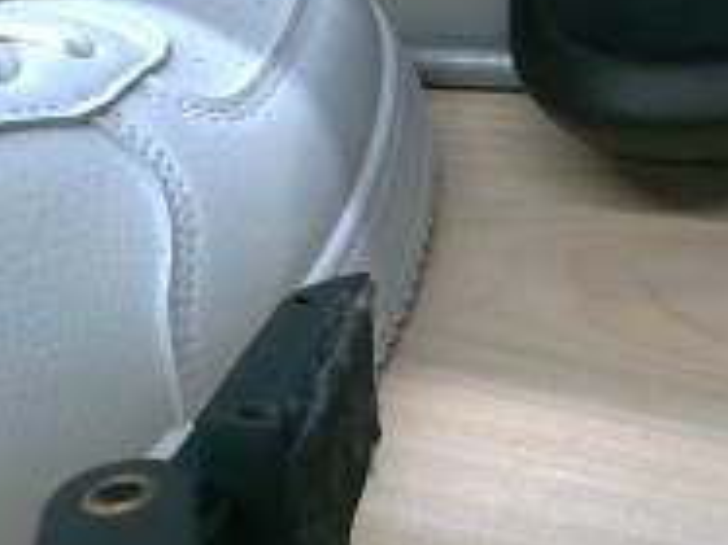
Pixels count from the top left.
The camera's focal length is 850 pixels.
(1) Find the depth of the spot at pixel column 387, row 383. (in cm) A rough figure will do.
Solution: Approx. 17 cm
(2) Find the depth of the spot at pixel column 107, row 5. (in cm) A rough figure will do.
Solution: Approx. 17 cm
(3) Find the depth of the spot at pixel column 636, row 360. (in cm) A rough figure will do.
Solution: Approx. 16 cm
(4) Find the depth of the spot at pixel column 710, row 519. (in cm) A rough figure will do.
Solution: Approx. 13 cm
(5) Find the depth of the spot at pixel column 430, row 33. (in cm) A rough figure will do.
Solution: Approx. 26 cm
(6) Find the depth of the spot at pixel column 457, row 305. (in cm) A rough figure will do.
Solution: Approx. 18 cm
